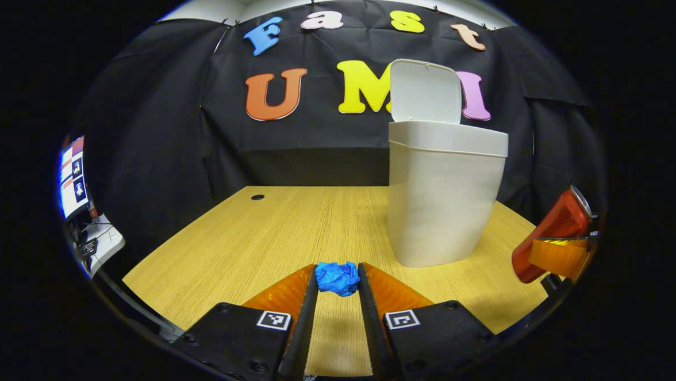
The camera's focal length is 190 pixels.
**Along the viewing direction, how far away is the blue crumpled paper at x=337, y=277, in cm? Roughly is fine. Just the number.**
12

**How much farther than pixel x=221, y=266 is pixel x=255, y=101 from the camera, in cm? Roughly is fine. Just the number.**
40

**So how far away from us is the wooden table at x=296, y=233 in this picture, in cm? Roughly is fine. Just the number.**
36

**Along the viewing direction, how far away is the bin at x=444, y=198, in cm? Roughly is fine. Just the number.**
20

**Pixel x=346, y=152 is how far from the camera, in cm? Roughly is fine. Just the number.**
65

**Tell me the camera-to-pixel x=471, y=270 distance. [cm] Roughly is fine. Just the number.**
22

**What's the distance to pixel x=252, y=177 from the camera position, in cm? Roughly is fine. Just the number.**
75

